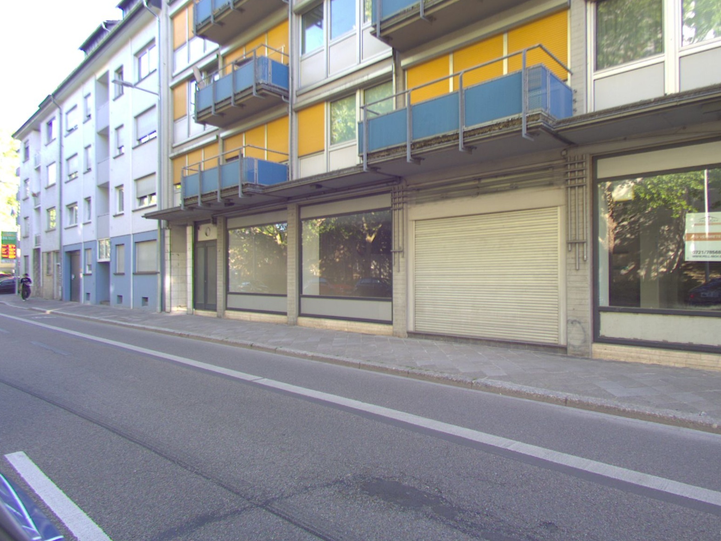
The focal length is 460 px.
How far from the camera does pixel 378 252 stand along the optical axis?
2161 cm

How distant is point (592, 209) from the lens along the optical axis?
762cm

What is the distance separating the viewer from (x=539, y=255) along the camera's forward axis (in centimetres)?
834

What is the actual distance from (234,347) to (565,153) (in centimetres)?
800

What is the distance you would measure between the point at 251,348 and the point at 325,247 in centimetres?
917

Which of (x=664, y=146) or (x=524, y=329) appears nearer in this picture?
(x=664, y=146)

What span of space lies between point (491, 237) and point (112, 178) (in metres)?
21.1

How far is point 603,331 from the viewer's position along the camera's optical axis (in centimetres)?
753

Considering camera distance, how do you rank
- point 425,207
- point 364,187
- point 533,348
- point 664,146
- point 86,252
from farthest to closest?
point 86,252
point 364,187
point 425,207
point 533,348
point 664,146

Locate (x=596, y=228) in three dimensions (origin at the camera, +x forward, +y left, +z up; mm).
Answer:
(7639, -3996, 693)

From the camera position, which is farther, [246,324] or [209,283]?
[209,283]

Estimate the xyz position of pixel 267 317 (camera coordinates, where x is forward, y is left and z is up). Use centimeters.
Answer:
(1428, 282, -139)

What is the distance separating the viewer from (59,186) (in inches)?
1194

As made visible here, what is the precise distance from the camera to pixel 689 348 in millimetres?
6702

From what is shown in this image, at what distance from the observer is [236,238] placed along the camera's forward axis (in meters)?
16.3

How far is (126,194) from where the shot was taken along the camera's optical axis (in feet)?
72.8

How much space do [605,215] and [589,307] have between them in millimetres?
1623

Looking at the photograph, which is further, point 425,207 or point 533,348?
point 425,207

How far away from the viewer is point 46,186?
107 feet

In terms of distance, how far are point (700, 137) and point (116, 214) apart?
23.9m

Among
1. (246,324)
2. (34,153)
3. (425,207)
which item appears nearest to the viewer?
(425,207)

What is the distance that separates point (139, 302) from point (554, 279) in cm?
1853

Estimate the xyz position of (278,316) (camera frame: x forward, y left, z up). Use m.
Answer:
(13.88, 2.41, -1.33)
